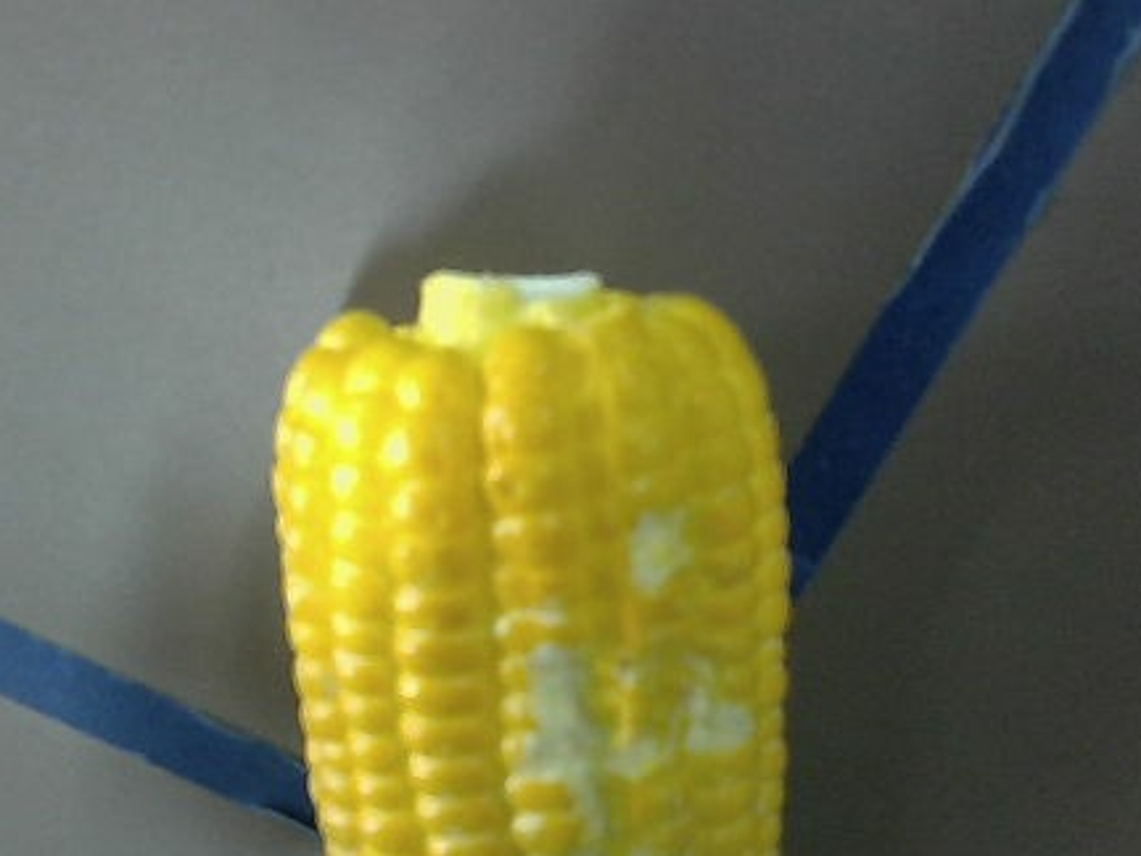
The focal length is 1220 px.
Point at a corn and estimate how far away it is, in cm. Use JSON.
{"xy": [532, 519], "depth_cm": 10.3}
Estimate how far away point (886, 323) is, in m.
0.144
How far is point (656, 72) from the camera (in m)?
0.137
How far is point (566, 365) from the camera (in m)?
0.104
